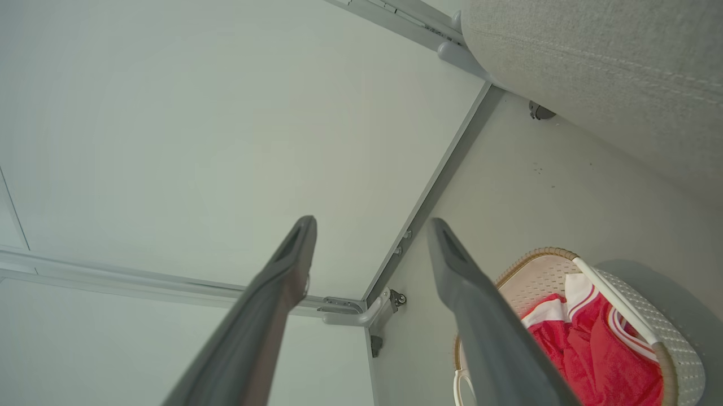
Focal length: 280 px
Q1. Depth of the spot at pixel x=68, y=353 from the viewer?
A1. 67.0 centimetres

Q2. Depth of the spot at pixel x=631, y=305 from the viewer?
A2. 27.0 centimetres

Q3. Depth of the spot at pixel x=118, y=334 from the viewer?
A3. 74.7 centimetres

